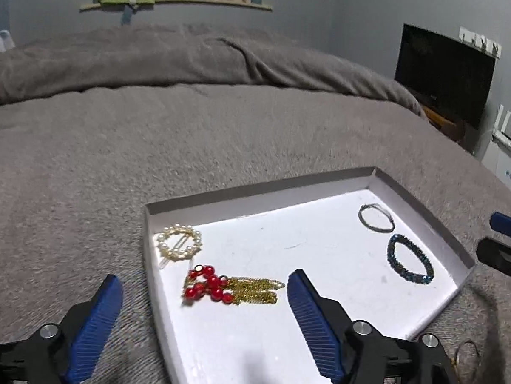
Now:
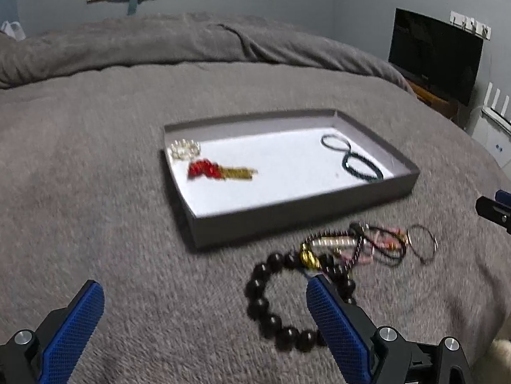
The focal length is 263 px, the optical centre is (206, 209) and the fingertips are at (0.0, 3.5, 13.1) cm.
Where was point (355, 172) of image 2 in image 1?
[404, 270]
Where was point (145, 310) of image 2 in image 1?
out of view
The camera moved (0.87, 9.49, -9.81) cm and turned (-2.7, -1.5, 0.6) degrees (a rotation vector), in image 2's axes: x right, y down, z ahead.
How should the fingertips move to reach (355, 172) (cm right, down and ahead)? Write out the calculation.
Match in image 1: (404, 270)
Lens distortion: too large to triangulate
Estimated depth ~ 29.3 cm
Right of the camera ~ 18.9 cm
Down from the camera ~ -4.7 cm
Offset = (right, down, depth) - fingertips = (18.9, -4.7, 29.3) - (0.0, 3.5, 13.1) = (18.9, -8.2, 16.2) cm
Is that point where the fingertips would close? no
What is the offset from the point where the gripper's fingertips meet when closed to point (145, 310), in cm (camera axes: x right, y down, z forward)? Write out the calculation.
Match in image 1: out of view, so can't triangulate
Estimated depth ~ 16.6 cm
Right of the camera ~ -4.1 cm
Down from the camera ~ 6.9 cm
Offset = (right, down, depth) - fingertips = (-4.1, 6.9, 16.6) - (0.0, 3.5, 13.1) = (-4.1, 3.4, 3.5) cm
Is that point where the fingertips would close? no
